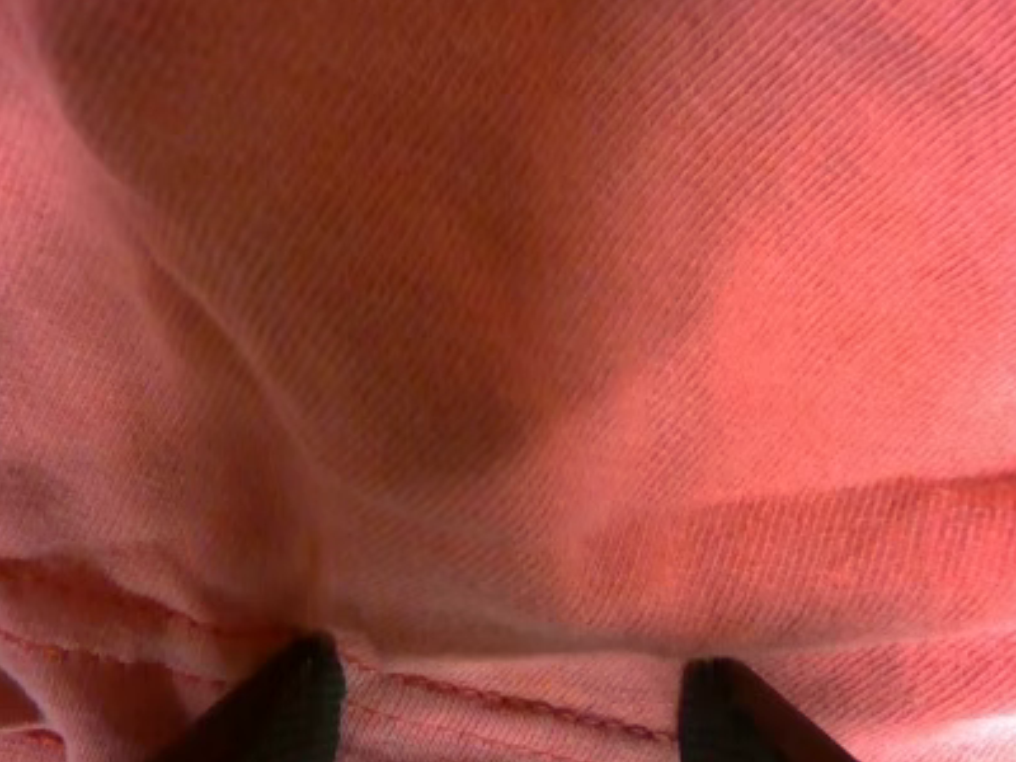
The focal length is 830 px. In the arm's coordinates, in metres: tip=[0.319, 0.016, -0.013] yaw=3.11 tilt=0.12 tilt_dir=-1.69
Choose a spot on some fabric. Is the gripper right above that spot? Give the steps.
Fabric: pixel (709, 262)
Spot straight below the gripper: (505, 683)
Gap right in the picture ≈ 0.016 m
Gap up in the picture ≈ 0.051 m
Picture right, in the arm's axes = (cos(yaw), sin(yaw)) = (cos(3.11), sin(3.11)) = (-1.000, 0.032)
Picture up, in the arm's axes = (-sin(yaw), cos(yaw)) = (-0.032, -1.000)
Move = gap right × picture right + gap up × picture up = 0.016 × (-1.000, 0.032) + 0.051 × (-0.032, -1.000) = (-0.018, -0.050) m
New position = tip + move = (0.319, 0.016) + (-0.018, -0.050) = (0.301, -0.034) m
Length of the move = √((-0.018)² + (-0.050)²) = 0.053 m
Lined up (within 0.02 m)? 0.053 ≥ 0.02, so no
